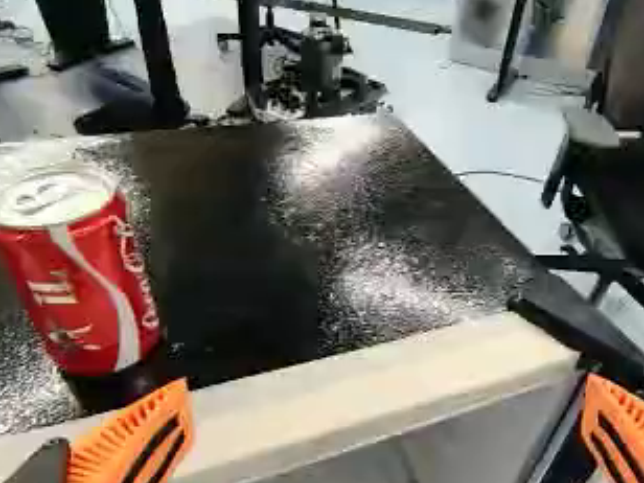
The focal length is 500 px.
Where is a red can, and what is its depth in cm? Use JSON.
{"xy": [59, 222], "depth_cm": 21.5}
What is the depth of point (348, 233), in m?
0.403
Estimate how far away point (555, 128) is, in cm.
275.2
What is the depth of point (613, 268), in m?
1.467
